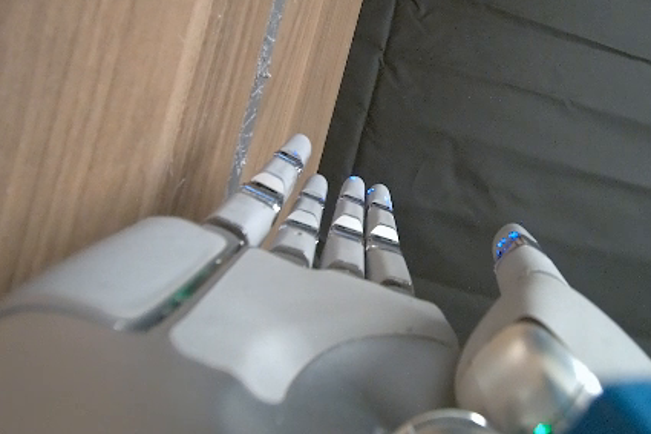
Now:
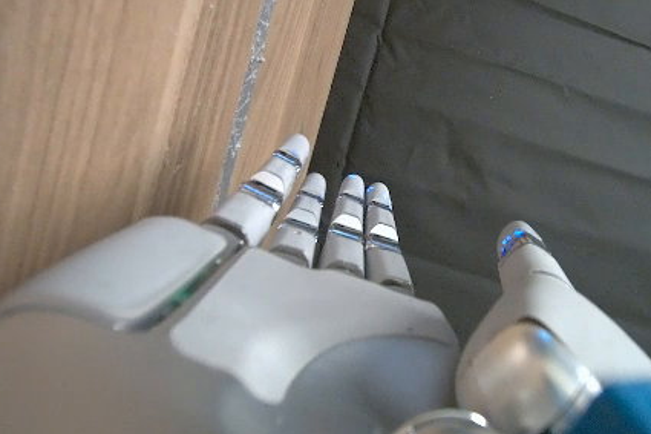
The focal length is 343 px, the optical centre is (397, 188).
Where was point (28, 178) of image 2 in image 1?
[24, 180]
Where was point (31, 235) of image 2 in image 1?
[25, 244]
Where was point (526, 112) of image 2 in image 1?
[529, 128]
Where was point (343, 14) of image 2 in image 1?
[345, 38]
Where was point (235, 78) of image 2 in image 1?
[241, 92]
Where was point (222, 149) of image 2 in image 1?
[228, 165]
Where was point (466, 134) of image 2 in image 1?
[470, 151]
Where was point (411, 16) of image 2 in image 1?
[411, 38]
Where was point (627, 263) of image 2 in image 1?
[642, 278]
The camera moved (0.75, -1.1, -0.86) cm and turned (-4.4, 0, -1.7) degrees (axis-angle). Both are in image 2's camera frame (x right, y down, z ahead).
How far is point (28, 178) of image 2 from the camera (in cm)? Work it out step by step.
In image 1: (24, 180)
Lens distortion: small
With the camera's turn undone = (24, 180) rotated by (4.4, 0, 1.7) degrees = (23, 142)
Disparity in y = 142 - 178 = -36 px
Pixels from centre = 142 - 188 = -46 px
Depth = (focal length * move down - pixels from centre * move ahead) / disparity = (343 * (-1.1) - (-46) * (-0.86)) / (-36) = (-377.3 - 39.56) / (-36) = -416.86 / (-36) = 11.6 cm
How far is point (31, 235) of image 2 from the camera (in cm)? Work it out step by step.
In image 1: (25, 244)
Lens distortion: small
With the camera's turn undone = (25, 244) rotated by (4.4, 0, 1.7) degrees = (27, 206)
Disparity in y = 206 - 235 = -29 px
Pixels from centre = 206 - 188 = 18 px
Depth = (focal length * move down - pixels from centre * move ahead) / disparity = (343 * (-1.1) - 18 * (-0.86)) / (-29) = (-377.3 - (-15.48)) / (-29) = -361.82 / (-29) = 12.5 cm
